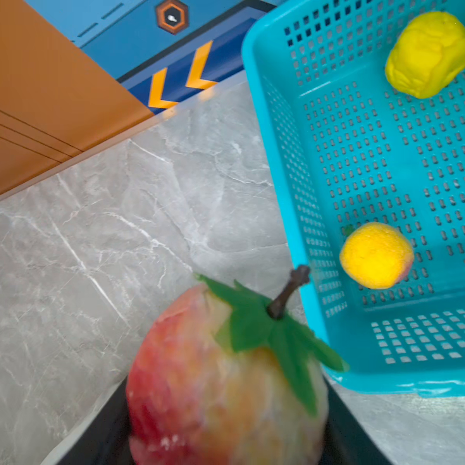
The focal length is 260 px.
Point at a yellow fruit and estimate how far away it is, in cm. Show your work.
Position in the image: (433, 50)
Endpoints: (403, 30), (452, 79)
Apparent size = sqrt((452 - 403)**2 + (79 - 30)**2) = 69 px
Actual size ~ 6.9 cm
Distance from the camera = focal length * actual size / apparent size = 260 * 6.9 / 69 = 26.0 cm
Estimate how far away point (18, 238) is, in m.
0.600
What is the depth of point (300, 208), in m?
0.257
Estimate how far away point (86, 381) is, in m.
0.448
